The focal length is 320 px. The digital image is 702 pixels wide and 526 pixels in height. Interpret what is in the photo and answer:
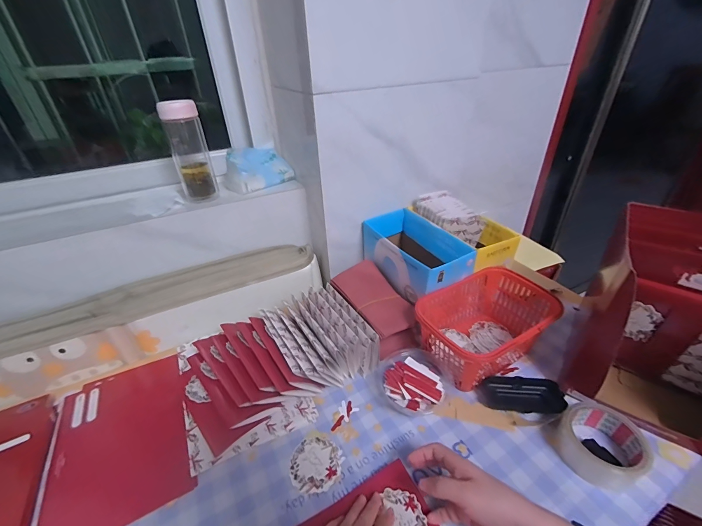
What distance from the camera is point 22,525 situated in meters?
0.381

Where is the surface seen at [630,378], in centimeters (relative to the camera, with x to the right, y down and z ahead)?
(45.1, 18.6, 51.8)

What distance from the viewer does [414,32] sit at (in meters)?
0.558

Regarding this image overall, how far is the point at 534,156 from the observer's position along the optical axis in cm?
103.2

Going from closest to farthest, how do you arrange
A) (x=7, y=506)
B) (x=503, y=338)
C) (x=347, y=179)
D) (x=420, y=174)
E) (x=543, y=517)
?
(x=543, y=517) → (x=7, y=506) → (x=503, y=338) → (x=347, y=179) → (x=420, y=174)

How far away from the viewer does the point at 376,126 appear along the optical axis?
0.614 m

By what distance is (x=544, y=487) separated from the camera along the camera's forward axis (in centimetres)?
40.4

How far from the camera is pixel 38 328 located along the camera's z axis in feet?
1.770

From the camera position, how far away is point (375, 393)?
1.730 feet

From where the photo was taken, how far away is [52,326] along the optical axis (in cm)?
54.5

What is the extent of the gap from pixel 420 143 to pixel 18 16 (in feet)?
2.930

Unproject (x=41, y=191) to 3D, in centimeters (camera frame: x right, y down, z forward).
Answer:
(-65.8, -15.3, 68.4)

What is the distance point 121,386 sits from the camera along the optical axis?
0.568 metres

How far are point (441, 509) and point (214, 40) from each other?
0.900m

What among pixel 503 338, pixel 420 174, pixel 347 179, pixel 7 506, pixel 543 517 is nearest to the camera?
pixel 543 517

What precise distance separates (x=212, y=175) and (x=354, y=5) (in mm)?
397

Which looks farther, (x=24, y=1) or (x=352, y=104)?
(x=24, y=1)

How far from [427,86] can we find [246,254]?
1.609ft

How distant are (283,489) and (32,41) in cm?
103.4

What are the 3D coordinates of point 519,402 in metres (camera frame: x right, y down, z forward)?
(0.259, 0.216, 0.496)

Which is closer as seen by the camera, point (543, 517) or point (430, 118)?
point (543, 517)

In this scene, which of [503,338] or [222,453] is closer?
[222,453]

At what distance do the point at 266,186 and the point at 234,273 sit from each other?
199 millimetres
